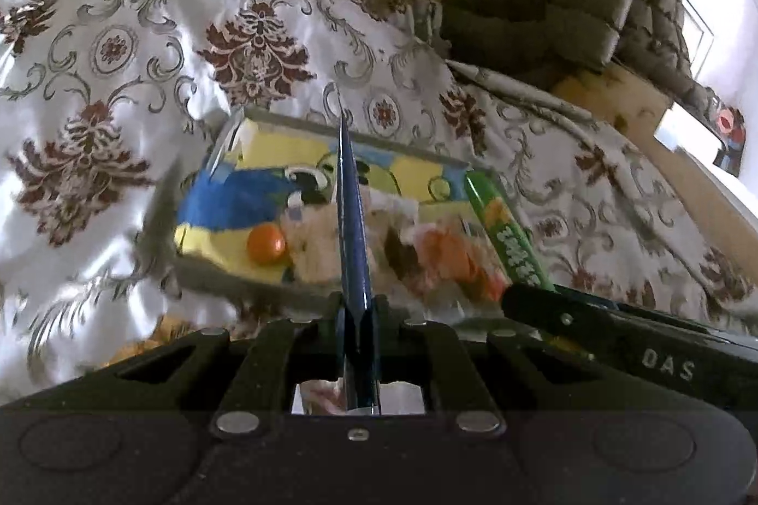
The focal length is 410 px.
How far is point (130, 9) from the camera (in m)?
0.444
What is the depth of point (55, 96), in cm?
36.3
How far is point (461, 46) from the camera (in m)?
0.795
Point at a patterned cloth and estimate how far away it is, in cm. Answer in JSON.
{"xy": [98, 92], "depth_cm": 38.8}
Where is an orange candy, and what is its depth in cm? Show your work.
Position in the image: (267, 245)
Opposite edges: (261, 224), (271, 266)
Apparent size = √((271 - 261)² + (266 - 224)²) = 43 px
Actual size ≈ 3.8 cm
Depth = focal length · actual size / apparent size = 410 · 3.8 / 43 = 36.2 cm
